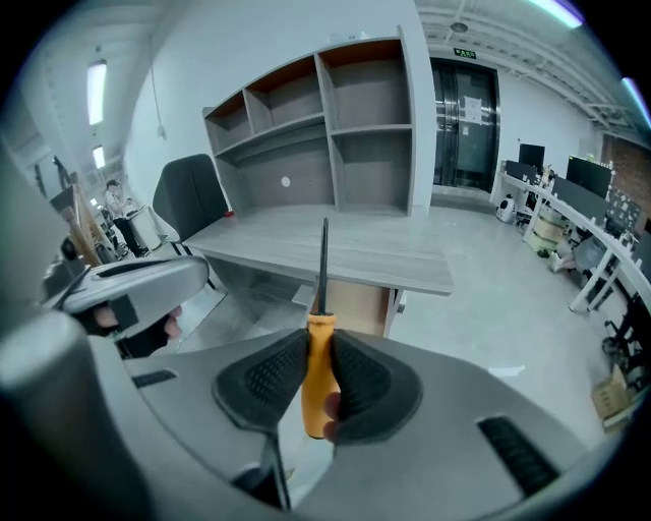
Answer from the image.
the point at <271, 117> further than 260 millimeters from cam yes
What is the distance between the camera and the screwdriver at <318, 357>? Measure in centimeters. 10.5 centimeters
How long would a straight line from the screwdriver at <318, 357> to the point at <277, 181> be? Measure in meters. 0.802 meters
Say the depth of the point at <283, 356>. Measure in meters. 0.079 meters
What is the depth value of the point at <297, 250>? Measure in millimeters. 389 millimeters
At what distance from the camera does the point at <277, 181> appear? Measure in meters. 0.718 meters
